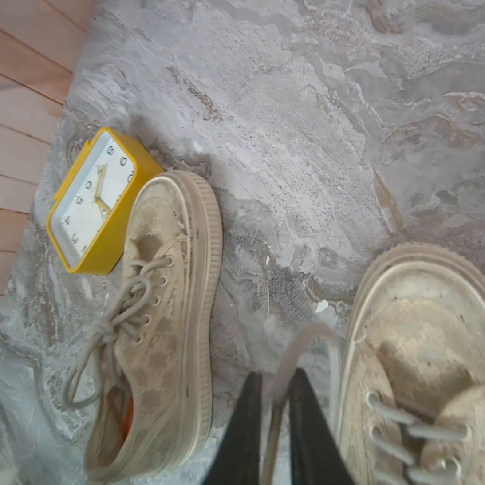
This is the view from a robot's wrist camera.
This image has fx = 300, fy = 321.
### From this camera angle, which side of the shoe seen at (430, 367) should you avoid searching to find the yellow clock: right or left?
right

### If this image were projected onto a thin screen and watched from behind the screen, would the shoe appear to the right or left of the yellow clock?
left

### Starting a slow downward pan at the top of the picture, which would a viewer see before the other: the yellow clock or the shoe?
the yellow clock

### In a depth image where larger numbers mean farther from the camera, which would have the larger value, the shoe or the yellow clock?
the yellow clock

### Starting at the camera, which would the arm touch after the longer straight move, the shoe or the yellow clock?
the yellow clock

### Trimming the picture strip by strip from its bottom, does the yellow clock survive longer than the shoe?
yes

